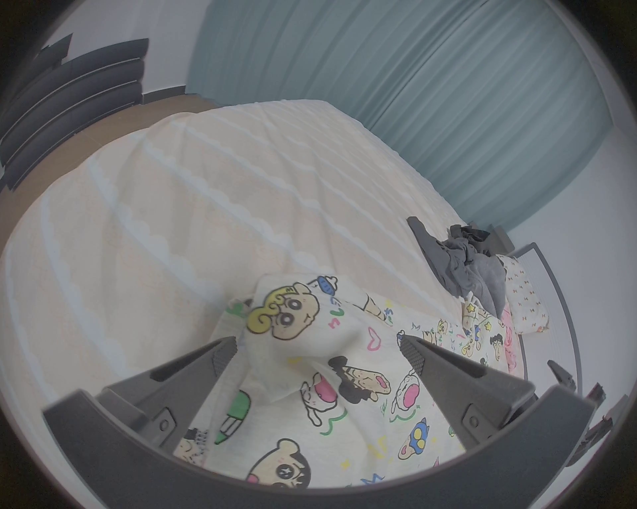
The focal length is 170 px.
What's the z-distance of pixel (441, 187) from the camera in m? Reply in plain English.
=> Pixel (441, 187) is at a depth of 1.166 metres.
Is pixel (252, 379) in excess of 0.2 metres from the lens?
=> no
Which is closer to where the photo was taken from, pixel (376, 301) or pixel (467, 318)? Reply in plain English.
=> Looking at pixel (376, 301) and pixel (467, 318), the camera sits closer to pixel (376, 301).
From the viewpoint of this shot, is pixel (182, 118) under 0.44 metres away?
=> yes
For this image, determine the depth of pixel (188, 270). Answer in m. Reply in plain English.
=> The camera depth at pixel (188, 270) is 0.110 metres.
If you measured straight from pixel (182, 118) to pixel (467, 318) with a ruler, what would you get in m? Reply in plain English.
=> The estimated distance from pixel (467, 318) to pixel (182, 118) is 0.650 metres.
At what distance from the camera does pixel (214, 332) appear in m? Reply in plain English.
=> The distance from the camera to pixel (214, 332) is 0.099 metres.
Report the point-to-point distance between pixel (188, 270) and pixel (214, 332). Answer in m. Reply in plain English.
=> Measured point to point, pixel (188, 270) and pixel (214, 332) are 0.050 metres apart.
